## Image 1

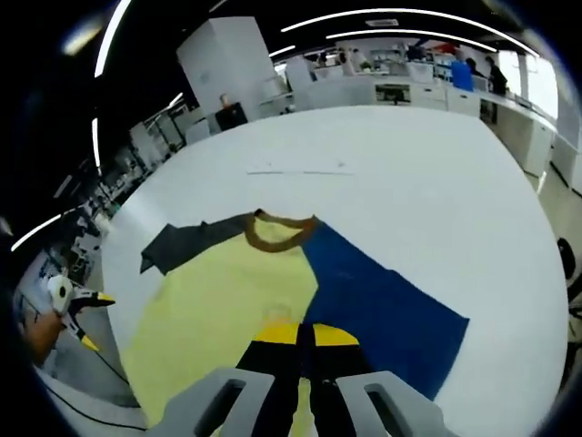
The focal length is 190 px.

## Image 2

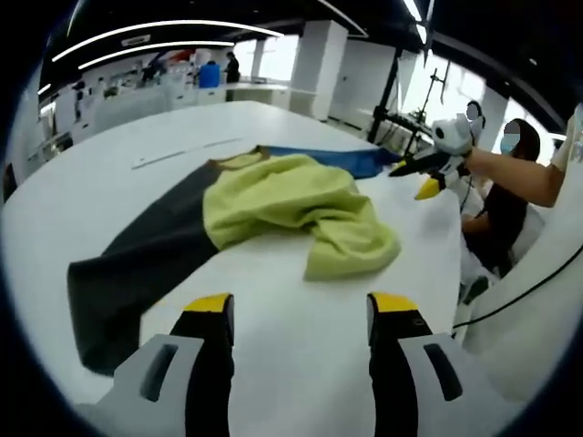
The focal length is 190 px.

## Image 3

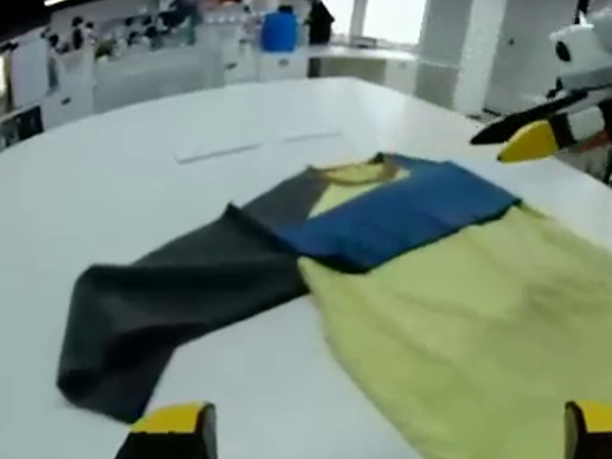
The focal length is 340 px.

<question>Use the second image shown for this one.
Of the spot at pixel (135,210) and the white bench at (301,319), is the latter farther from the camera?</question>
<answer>No.</answer>
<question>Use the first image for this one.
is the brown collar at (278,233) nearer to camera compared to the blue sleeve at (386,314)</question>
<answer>No.</answer>
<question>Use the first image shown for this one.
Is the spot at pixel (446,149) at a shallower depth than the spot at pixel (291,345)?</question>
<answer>No.</answer>
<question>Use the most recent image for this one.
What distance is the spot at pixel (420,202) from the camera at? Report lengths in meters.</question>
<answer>The camera depth at the spot at pixel (420,202) is 0.380 metres.</answer>
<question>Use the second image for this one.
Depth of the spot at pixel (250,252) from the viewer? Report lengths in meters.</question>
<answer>The estimated depth of the spot at pixel (250,252) from the camera is 0.206 metres.</answer>
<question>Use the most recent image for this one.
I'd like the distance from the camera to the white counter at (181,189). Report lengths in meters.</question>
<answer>From where the picture was taken, the white counter at (181,189) is about 0.421 metres away.</answer>
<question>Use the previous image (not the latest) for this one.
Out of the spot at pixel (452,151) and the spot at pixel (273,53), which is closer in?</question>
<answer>In the depth comparison of the spot at pixel (452,151) and the spot at pixel (273,53), the closer one is the spot at pixel (452,151).</answer>
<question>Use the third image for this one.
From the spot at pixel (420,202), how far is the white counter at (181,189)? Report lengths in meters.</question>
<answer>Measured in 3D, the distance from the spot at pixel (420,202) to the white counter at (181,189) is 0.296 metres.</answer>
